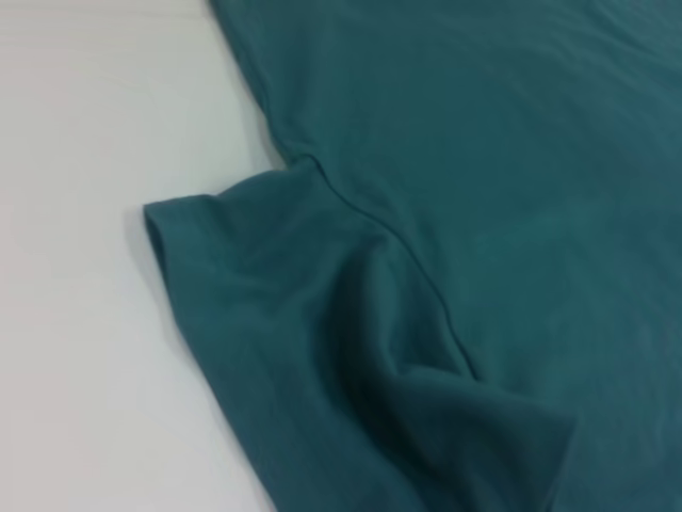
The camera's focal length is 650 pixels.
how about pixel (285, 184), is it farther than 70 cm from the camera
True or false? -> false
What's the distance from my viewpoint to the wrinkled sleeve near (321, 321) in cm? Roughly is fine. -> 26 cm
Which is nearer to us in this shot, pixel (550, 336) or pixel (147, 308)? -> pixel (147, 308)
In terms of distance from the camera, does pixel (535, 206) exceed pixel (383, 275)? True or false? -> true
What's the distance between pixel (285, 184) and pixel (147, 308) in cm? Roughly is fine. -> 9 cm
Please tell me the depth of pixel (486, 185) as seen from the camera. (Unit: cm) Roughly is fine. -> 35 cm
